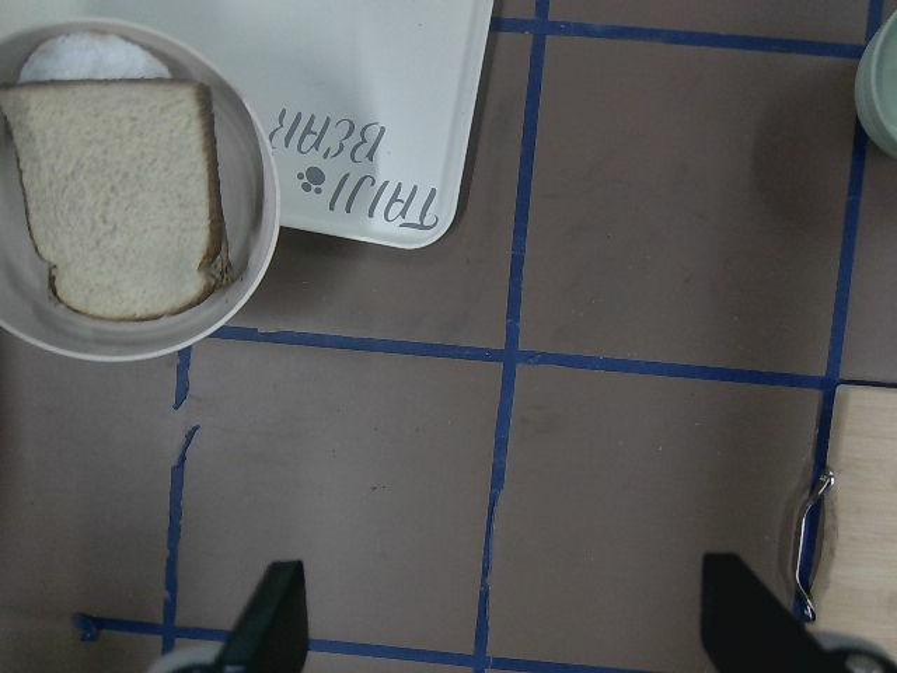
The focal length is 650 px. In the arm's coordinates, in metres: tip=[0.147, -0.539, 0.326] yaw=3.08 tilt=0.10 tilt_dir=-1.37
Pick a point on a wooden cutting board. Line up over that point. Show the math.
Wooden cutting board: at (855, 588)
Where the gripper would land: (481, 407)
Offset right in the picture ≈ 0.272 m
Offset up in the picture ≈ -0.138 m
Picture right, in the arm's axes = (cos(yaw), sin(yaw)) = (cos(3.08), sin(3.08)) = (-0.998, 0.062)
Picture up, in the arm's axes = (-sin(yaw), cos(yaw)) = (-0.062, -0.998)
Move = offset right * picture right + offset up * picture up = 0.272 * (-0.998, 0.062) + (-0.138) * (-0.062, -0.998) = (-0.263, 0.155) m
New position = tip + move = (0.147, -0.539) + (-0.263, 0.155) = (-0.116, -0.384) m
Length of the move = sqrt((-0.263)^2 + 0.155^2) = 0.305 m
Already lined up (within 0.02 m)? 0.305 >= 0.02, so no
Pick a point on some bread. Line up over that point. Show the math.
Bread: at (117, 153)
Where the gripper would land: (481, 407)
Offset right in the picture ≈ -0.212 m
Offset up in the picture ≈ 0.167 m
Picture right, in the arm's axes = (cos(yaw), sin(yaw)) = (cos(3.08), sin(3.08)) = (-0.998, 0.062)
Picture up, in the arm's axes = (-sin(yaw), cos(yaw)) = (-0.062, -0.998)
Move = offset right * picture right + offset up * picture up = -0.212 * (-0.998, 0.062) + 0.167 * (-0.062, -0.998) = (0.201, -0.180) m
New position = tip + move = (0.147, -0.539) + (0.201, -0.180) = (0.348, -0.719) m
Length of the move = sqrt(0.201^2 + (-0.180)^2) = 0.270 m
Already lined up (within 0.02 m)? 0.270 >= 0.02, so no
